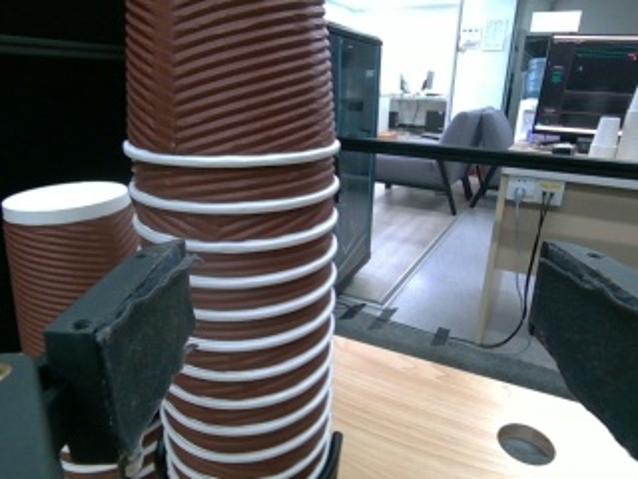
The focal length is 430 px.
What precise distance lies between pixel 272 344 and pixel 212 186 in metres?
0.067

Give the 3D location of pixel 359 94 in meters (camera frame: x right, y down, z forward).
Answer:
(0.174, -0.611, 1.826)

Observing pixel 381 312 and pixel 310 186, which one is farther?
pixel 381 312

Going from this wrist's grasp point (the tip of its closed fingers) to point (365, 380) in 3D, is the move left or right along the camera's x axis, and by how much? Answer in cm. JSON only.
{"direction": "right", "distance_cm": 4.2}

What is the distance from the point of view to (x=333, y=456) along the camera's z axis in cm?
24.2

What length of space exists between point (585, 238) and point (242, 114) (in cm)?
155.2

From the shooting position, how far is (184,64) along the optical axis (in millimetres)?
140

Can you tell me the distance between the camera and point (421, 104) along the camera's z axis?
481.9 centimetres

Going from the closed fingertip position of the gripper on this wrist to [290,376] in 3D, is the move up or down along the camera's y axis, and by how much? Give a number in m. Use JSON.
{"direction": "down", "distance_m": 0.052}

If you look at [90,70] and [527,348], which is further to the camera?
[527,348]

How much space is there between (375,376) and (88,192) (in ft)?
1.190

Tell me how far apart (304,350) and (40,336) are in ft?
0.493

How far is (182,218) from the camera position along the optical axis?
154 millimetres

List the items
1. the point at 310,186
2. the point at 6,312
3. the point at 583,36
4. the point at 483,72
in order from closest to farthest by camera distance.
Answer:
1. the point at 310,186
2. the point at 6,312
3. the point at 583,36
4. the point at 483,72

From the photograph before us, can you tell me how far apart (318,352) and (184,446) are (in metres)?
0.075

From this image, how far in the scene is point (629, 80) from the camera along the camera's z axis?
61.58 inches

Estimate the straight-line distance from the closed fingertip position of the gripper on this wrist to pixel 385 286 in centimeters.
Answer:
211.5

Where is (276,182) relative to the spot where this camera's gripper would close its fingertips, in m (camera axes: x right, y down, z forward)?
(-0.026, -0.027, 0.042)

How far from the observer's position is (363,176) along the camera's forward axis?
211.6cm

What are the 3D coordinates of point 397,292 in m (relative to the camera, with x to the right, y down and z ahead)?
(0.388, 0.260, 2.127)

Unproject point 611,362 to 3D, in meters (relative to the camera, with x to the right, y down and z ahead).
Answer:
(0.050, 0.021, 0.073)

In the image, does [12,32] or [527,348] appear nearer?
[12,32]

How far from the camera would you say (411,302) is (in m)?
2.040

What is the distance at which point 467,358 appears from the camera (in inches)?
63.89

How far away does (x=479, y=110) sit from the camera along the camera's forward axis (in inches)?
134.62

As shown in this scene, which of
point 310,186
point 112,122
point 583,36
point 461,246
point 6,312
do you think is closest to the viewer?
point 310,186

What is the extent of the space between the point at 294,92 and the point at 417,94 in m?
5.077
